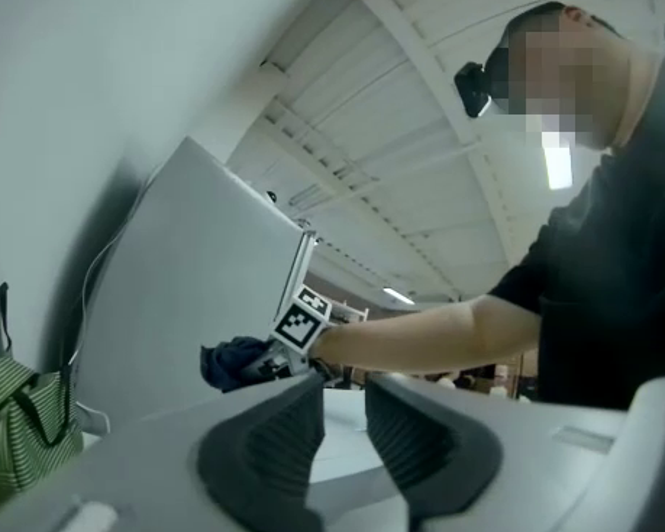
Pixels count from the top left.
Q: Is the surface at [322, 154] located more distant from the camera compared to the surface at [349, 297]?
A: No.
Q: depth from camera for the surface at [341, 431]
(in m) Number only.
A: 0.27
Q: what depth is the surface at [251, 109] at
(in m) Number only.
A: 1.22
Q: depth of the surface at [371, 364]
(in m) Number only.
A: 0.32
